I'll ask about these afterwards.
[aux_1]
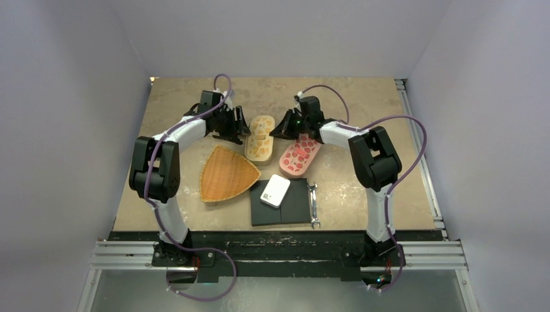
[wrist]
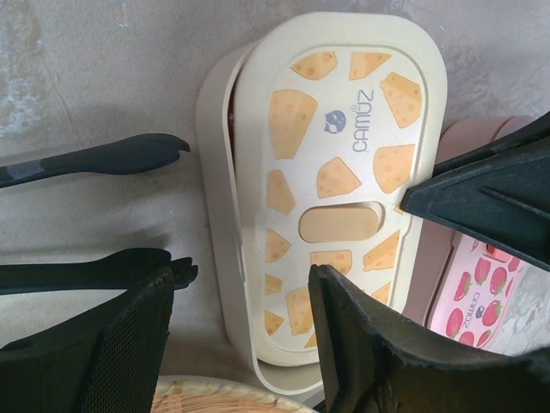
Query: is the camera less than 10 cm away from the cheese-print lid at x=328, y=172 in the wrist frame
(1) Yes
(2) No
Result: (2)
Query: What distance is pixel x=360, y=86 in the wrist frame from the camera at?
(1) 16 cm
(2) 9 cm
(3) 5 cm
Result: (1)
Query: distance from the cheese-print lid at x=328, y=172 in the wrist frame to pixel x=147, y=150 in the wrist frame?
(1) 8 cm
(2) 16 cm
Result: (1)
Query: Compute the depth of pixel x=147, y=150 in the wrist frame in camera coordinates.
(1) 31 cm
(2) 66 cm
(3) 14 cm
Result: (3)
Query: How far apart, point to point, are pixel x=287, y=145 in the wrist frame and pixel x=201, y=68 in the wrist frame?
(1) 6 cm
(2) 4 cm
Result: (1)
